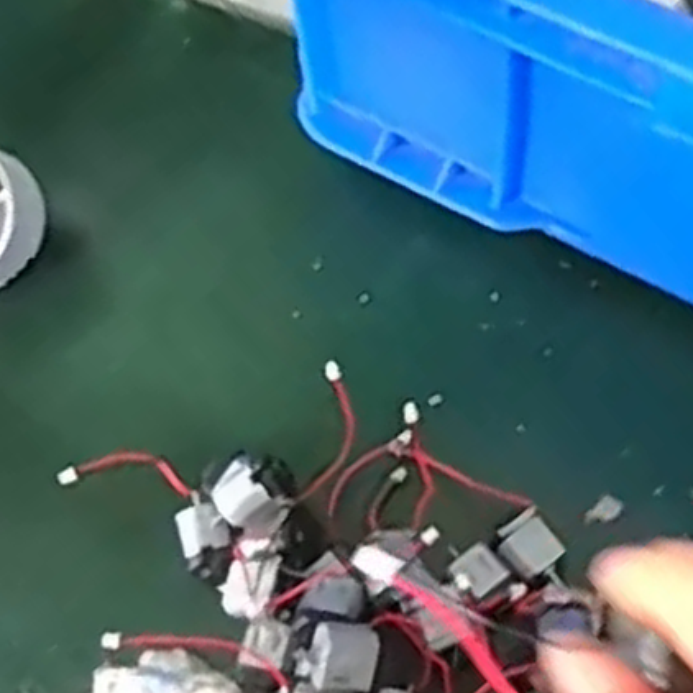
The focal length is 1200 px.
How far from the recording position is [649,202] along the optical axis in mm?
423

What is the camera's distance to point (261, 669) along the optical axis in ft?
1.223

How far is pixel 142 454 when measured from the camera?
0.424 meters

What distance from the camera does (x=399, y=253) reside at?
0.465 m

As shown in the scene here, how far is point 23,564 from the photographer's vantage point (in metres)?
0.416

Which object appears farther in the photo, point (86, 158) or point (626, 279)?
point (86, 158)

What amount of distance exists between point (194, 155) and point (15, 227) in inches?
3.07

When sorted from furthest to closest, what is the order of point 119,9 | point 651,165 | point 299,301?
point 119,9 > point 299,301 > point 651,165

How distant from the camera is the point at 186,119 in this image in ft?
1.663

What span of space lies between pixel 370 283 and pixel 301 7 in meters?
0.102

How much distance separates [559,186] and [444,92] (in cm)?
5.3

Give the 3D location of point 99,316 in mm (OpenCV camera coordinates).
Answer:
(-92, -11, 464)

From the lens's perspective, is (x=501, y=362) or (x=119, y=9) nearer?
(x=501, y=362)

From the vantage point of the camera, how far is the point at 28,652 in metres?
0.399

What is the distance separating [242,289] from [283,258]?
20 millimetres

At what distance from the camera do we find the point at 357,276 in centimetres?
46.2

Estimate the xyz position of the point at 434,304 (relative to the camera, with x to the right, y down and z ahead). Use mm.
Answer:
(33, -16, 452)

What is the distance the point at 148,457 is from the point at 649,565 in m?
0.267

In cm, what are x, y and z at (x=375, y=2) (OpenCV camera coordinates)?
(1.0, -11.3, 40.0)

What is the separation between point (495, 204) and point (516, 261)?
2.9 centimetres

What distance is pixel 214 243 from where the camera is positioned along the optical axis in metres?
0.479

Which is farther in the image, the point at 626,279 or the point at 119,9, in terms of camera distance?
the point at 119,9

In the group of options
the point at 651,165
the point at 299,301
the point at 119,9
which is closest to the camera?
the point at 651,165
